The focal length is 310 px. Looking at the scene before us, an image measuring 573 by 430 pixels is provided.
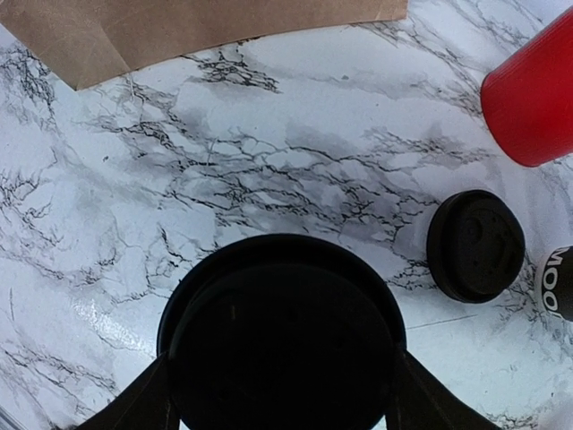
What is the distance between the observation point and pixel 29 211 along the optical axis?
20.4cm

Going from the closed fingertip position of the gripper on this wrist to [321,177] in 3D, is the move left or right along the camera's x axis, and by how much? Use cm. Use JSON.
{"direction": "right", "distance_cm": 2.9}

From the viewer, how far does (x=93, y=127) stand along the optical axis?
0.215 meters

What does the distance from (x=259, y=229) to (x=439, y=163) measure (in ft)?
0.500

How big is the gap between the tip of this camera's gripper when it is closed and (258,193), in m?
0.138

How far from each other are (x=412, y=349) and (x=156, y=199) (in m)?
0.222

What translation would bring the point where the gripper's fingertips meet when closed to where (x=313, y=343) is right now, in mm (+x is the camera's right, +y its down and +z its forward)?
(9, -12, -7)

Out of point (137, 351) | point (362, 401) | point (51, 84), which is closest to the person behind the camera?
point (362, 401)

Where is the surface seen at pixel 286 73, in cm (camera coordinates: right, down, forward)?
(0.6, -10.9, 22.8)

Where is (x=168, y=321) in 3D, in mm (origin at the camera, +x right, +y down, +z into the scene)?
(-38, 37, 97)

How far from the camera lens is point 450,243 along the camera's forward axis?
195 millimetres

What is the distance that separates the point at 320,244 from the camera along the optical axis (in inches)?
4.03

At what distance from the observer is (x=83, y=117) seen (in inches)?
8.50

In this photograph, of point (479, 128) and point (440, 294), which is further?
point (479, 128)

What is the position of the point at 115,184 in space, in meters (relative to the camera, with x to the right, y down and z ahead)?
(-0.123, -0.021, 0.211)

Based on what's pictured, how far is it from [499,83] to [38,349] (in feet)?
1.520

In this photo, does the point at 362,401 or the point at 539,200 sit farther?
the point at 539,200

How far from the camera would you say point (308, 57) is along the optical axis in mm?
231

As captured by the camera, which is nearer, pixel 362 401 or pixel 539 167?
pixel 362 401

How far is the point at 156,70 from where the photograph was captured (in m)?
0.224

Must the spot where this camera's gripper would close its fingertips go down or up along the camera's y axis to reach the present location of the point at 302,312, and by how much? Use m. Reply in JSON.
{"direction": "up", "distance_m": 0.022}

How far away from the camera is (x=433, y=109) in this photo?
23.1cm

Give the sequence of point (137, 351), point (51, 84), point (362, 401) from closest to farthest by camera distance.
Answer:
point (362, 401) → point (137, 351) → point (51, 84)

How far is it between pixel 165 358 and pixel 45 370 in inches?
8.42

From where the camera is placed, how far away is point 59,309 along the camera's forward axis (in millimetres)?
196

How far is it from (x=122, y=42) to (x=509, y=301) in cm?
38.0

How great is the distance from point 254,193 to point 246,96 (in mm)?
76
